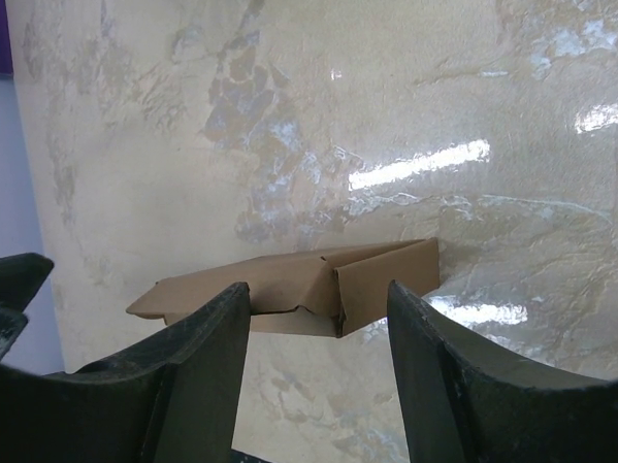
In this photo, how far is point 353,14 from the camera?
22.2cm

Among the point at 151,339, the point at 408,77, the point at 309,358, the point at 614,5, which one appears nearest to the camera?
the point at 151,339

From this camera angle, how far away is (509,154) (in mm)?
175

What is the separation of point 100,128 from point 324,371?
0.371 m

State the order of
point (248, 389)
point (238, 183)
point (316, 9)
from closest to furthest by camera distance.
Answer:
point (316, 9)
point (238, 183)
point (248, 389)

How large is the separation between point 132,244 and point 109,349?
0.544 feet

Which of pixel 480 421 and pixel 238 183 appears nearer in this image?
pixel 480 421

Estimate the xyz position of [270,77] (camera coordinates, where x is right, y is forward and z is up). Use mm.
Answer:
(-25, 270, 101)

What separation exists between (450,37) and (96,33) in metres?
0.402

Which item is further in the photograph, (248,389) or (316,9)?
(248,389)

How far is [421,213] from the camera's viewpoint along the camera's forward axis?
20.7cm

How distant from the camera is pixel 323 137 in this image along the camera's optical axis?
24.5 centimetres

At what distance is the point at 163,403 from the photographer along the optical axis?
0.068m

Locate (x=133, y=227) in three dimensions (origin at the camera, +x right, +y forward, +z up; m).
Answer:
(-0.182, 0.428, 0.004)

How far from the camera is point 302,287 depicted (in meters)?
0.148

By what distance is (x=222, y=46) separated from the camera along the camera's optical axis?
300 millimetres

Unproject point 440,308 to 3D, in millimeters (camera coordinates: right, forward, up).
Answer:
(67, 205, -40)

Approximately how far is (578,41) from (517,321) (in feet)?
0.386

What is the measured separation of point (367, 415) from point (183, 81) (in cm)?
29.0

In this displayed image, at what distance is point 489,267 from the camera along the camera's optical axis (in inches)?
7.32

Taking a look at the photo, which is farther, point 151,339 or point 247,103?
point 247,103

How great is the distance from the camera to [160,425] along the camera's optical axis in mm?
66

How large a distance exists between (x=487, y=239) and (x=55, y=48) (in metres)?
0.573
